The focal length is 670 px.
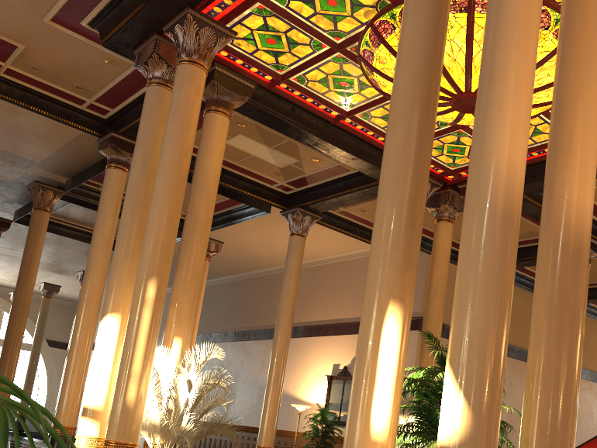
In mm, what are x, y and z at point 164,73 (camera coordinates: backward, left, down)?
(-9211, 1685, -1858)

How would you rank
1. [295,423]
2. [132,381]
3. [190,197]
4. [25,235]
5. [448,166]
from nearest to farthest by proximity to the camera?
[132,381]
[190,197]
[448,166]
[295,423]
[25,235]

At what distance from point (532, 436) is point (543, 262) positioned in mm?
1188

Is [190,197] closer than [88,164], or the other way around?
[190,197]

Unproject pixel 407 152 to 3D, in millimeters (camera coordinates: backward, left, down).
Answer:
(-4775, -752, -495)

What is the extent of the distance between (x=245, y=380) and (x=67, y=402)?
10.2 m

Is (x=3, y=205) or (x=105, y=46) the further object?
(x=3, y=205)

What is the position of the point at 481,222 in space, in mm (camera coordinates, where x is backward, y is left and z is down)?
(-3950, -1076, -18)

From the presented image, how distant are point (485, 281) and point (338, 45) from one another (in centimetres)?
594

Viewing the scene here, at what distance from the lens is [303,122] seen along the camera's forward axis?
11.0 metres

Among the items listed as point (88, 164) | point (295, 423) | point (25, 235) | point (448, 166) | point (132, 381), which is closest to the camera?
point (132, 381)

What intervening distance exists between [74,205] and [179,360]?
10.4 m

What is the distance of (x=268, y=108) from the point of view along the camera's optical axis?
34.8 ft

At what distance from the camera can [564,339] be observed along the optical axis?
4200 mm

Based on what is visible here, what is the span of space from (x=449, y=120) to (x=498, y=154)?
5.65 metres

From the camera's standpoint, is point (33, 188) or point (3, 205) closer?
point (33, 188)

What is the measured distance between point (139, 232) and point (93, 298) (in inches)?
139

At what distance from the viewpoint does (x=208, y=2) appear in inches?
345

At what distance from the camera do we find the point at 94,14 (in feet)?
31.2

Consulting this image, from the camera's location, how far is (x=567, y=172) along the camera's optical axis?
15.0 ft

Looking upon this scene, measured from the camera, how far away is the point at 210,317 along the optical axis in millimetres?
23868

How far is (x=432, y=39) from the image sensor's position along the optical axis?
16.5 feet

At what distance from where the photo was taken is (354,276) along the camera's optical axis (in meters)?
18.2
